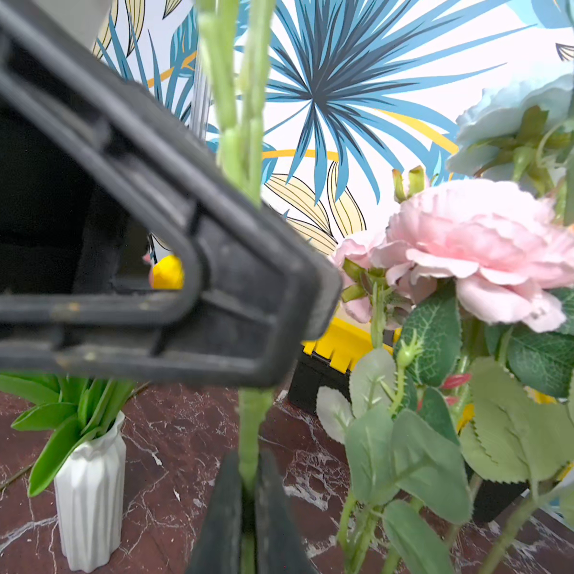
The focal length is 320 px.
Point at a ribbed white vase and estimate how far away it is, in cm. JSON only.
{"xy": [89, 479], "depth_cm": 26.8}
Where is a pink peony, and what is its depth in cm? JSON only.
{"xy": [475, 232], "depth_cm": 12.7}
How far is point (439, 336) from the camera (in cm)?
14.3
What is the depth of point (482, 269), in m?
0.13
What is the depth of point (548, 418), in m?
0.14
